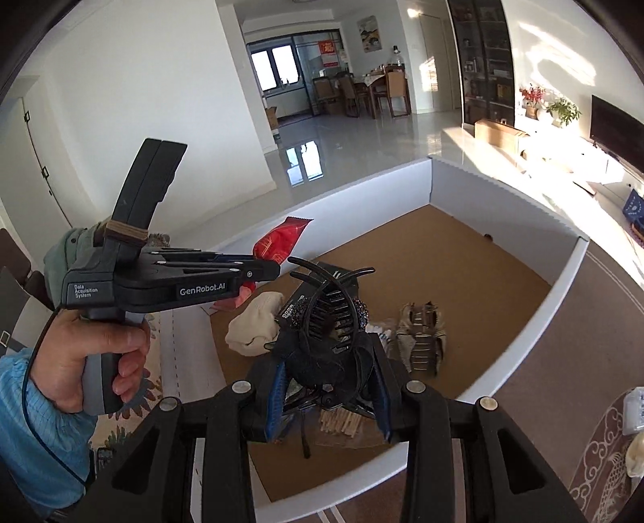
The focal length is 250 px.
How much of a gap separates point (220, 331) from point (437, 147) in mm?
2644

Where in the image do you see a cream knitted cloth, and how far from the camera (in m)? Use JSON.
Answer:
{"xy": [258, 326], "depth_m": 0.269}

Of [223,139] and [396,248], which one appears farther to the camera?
[223,139]

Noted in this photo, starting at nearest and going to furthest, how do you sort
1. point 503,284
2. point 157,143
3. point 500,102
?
point 157,143 → point 503,284 → point 500,102

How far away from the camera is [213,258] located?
21.0 cm

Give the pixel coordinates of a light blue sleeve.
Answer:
(50, 429)

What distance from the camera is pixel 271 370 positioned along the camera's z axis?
3.55 inches

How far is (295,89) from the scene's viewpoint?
4035 millimetres

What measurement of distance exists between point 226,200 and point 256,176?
320mm

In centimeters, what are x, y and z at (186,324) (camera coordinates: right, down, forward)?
(-18.1, 6.2, 27.9)

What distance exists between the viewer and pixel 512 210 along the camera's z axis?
26.8 cm

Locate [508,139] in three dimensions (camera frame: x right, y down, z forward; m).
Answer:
(1.848, -1.391, 1.719)

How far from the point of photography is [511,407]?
173mm

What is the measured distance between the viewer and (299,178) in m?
2.092

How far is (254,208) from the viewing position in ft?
5.873

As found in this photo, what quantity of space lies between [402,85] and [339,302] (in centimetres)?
442.6

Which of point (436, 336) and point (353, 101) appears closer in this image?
point (436, 336)

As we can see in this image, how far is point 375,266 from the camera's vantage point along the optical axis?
1.150 ft

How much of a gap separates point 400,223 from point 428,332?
234 millimetres
